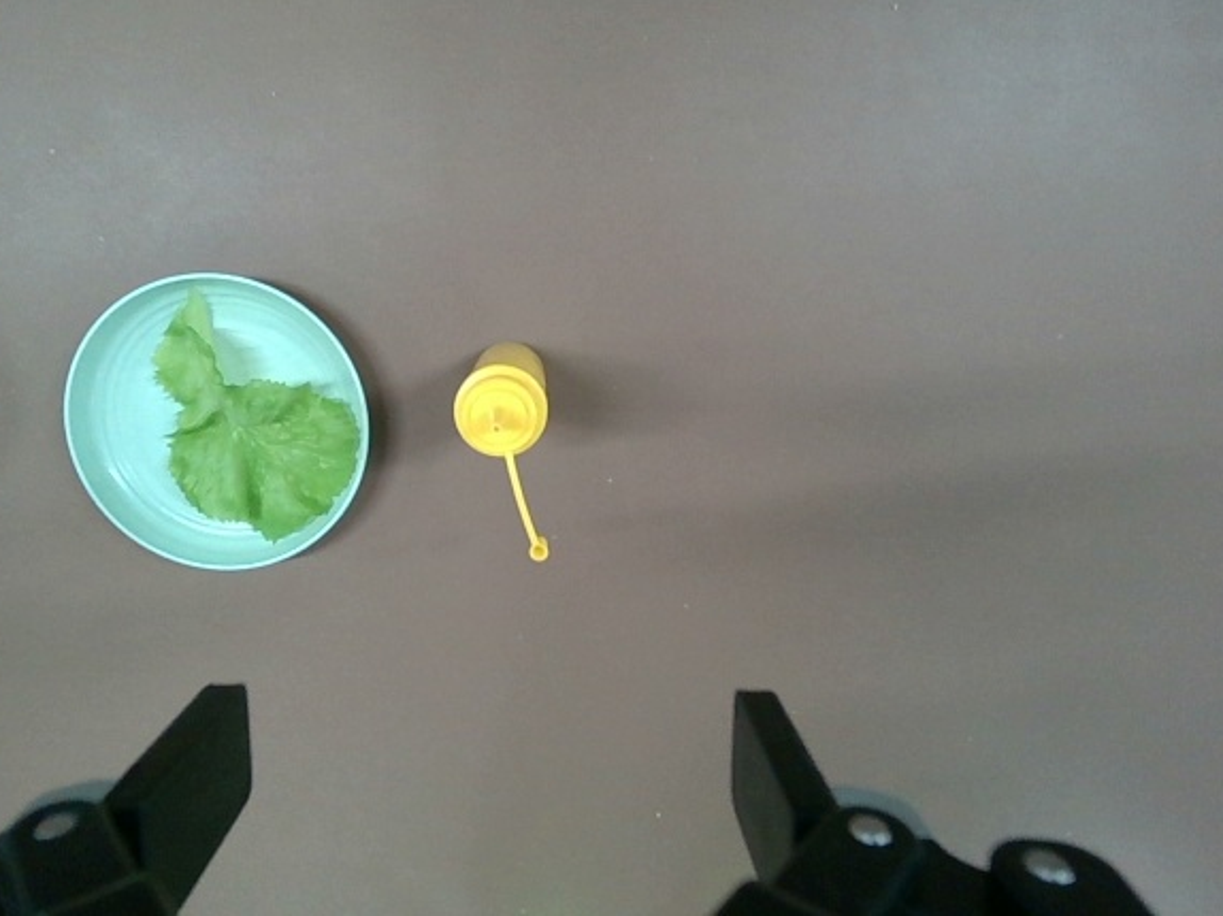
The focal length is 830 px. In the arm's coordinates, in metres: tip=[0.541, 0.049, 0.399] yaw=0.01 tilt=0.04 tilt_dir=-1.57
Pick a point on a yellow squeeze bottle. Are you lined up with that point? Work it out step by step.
Yellow squeeze bottle: at (501, 399)
Spot straight below the gripper: (526, 445)
Error right in the picture ≈ -0.012 m
Error up in the picture ≈ 0.025 m
Picture right, in the arm's axes = (cos(yaw), sin(yaw)) = (cos(0.01), sin(0.01)) = (1.000, 0.010)
Picture up, in the arm's axes = (-sin(yaw), cos(yaw)) = (-0.010, 1.000)
Move = error right × picture right + error up × picture up = -0.012 × (1.000, 0.010) + 0.025 × (-0.010, 1.000) = (-0.012, 0.025) m
Goal = tip + move = (0.541, 0.049) + (-0.012, 0.025) = (0.529, 0.074) m
Length of the move = √((-0.012)² + 0.025²) = 0.028 m
Lined up (within 0.02 m)? 0.028 ≥ 0.02, so no
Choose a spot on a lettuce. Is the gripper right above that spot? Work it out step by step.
Lettuce: at (261, 448)
Spot straight below the gripper: (526, 445)
Error right in the picture ≈ -0.180 m
Error up in the picture ≈ -0.026 m
Picture right, in the arm's axes = (cos(yaw), sin(yaw)) = (cos(0.01), sin(0.01)) = (1.000, 0.010)
Picture up, in the arm's axes = (-sin(yaw), cos(yaw)) = (-0.010, 1.000)
Move = error right × picture right + error up × picture up = -0.180 × (1.000, 0.010) + (-0.026) × (-0.010, 1.000) = (-0.180, -0.028) m
Goal = tip + move = (0.541, 0.049) + (-0.180, -0.028) = (0.361, 0.021) m
Length of the move = √((-0.180)² + (-0.028)²) = 0.182 m
Lined up (within 0.02 m)? 0.182 ≥ 0.02, so no
